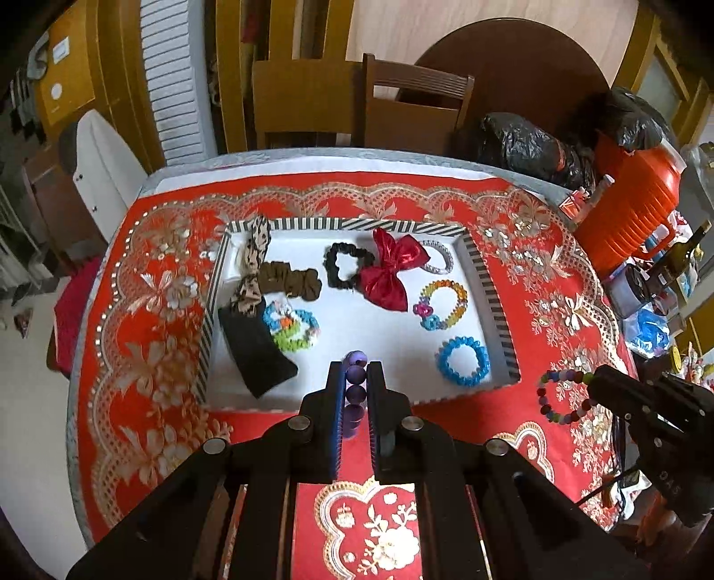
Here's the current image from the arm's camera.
[request] What's farther from the viewpoint: point [414, 204] or point [192, 278]?
1. point [192, 278]
2. point [414, 204]
[reply] 2. point [414, 204]
[request] Point [292, 105] — depth?
1. 72.0 centimetres
2. 39.5 centimetres
[reply] 1. 72.0 centimetres
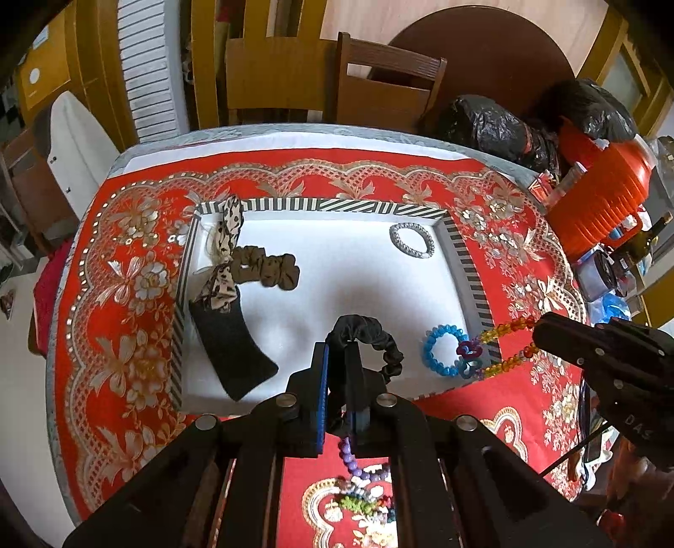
[request] What's farther from the viewpoint: point [330, 137] or point [517, 442]?
1. point [330, 137]
2. point [517, 442]
[reply] 1. point [330, 137]
[request] Point [294, 107] — depth?
1. 15.4 centimetres
2. 25.9 centimetres
3. 73.5 centimetres
4. 43.6 centimetres
[reply] 3. 73.5 centimetres
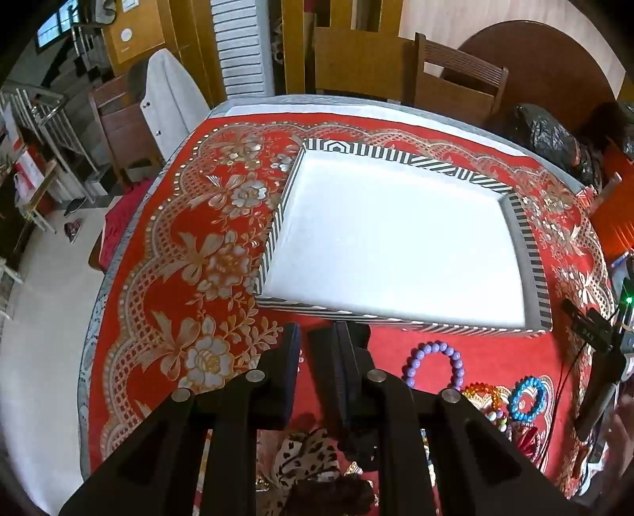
[request] What's farther from the viewpoint: point [319, 56] or point [257, 151]?
1. point [257, 151]
2. point [319, 56]
[reply] 2. point [319, 56]
[request] Point [381, 99] — depth?
1. 78.9 centimetres
2. 50.6 centimetres
[reply] 1. 78.9 centimetres
